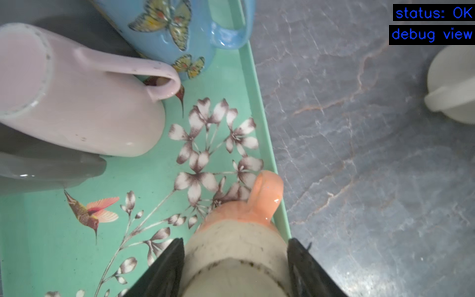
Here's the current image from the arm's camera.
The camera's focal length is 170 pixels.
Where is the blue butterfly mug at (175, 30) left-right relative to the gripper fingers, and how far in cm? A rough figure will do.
Looks like 5 cm to the left.

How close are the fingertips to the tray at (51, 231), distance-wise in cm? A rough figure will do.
24 cm, roughly.

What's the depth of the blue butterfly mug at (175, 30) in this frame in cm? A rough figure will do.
Roughly 13 cm from the viewpoint.

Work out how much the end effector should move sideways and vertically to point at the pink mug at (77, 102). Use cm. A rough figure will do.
Move 10 cm to the left and 7 cm up to align with the pink mug at (77, 102).

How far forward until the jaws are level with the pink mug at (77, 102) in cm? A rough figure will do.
Close to 5 cm.

